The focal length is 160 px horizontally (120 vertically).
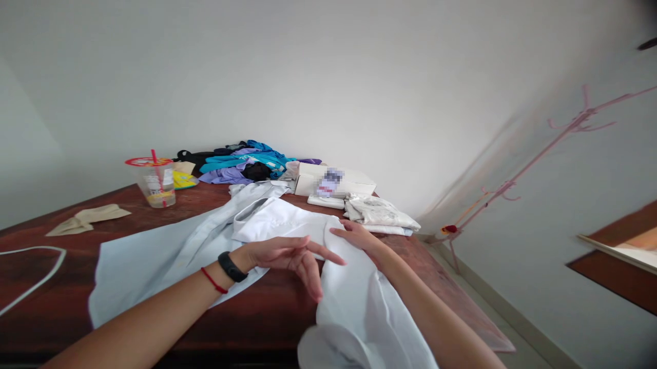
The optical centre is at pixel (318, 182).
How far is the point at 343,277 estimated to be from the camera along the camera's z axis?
32.4 cm

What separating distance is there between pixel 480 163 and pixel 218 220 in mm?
1667

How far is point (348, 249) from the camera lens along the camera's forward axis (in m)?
0.382

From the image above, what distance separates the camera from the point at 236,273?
25.2cm

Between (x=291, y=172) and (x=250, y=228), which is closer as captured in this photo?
(x=250, y=228)

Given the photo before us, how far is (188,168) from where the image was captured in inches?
24.38

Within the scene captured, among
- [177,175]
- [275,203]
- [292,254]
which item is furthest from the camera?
[177,175]

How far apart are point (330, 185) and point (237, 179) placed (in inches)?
16.08

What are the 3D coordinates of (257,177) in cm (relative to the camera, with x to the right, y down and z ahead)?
(-27.9, -2.9, 72.9)

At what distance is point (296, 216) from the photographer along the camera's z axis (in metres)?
0.482

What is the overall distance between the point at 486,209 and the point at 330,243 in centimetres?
141.7

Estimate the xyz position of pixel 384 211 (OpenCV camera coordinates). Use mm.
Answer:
(222, 128, 528)

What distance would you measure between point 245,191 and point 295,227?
0.918 ft

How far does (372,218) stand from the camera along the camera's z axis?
0.492m

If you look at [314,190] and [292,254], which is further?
[314,190]

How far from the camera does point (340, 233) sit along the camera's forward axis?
40.4 cm

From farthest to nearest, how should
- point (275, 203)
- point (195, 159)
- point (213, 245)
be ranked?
point (195, 159), point (275, 203), point (213, 245)

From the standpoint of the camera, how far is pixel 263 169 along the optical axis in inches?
29.31

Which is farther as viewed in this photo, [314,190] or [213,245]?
[314,190]

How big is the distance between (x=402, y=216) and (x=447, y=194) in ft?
3.748

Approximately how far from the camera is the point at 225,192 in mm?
623

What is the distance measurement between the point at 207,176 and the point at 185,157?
21.4 centimetres

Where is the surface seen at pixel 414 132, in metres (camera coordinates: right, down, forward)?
(0.640, -0.439, 1.050)
